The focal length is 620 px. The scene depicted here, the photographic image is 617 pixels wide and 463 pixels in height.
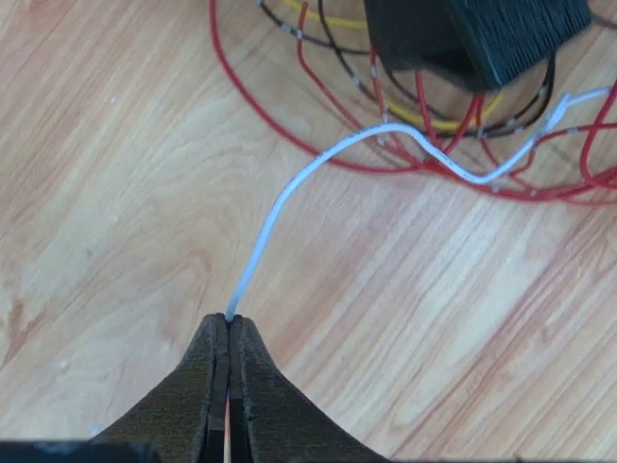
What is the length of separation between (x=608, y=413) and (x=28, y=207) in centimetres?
21.5

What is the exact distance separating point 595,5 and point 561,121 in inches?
1.53

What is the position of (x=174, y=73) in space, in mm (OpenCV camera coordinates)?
(-45, -53, 203)

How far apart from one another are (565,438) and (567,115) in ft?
0.369

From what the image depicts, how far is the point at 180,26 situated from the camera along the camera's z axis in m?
0.202

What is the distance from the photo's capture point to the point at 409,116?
0.212m

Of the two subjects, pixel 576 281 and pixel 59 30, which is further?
pixel 576 281

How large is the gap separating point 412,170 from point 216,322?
100mm

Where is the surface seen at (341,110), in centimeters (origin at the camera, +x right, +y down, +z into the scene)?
(1.0, -4.0, 20.9)

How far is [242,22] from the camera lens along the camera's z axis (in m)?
0.204

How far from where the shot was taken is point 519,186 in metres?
0.218

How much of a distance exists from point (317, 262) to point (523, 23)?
11.5cm

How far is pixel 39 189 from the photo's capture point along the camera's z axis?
20.0 centimetres

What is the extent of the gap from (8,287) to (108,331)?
38mm

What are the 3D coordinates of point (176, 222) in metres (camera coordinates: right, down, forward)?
(-0.046, -0.003, 0.206)

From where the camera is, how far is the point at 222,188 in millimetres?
207

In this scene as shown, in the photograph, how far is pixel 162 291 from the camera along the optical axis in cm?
20.7

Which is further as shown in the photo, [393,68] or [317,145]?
[317,145]

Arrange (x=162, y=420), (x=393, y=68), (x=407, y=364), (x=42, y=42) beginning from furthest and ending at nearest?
1. (x=407, y=364)
2. (x=42, y=42)
3. (x=393, y=68)
4. (x=162, y=420)

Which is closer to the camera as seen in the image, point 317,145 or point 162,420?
point 162,420

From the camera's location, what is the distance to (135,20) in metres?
0.200

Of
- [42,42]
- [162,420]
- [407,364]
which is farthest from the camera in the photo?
[407,364]

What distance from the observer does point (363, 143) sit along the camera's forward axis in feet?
0.693
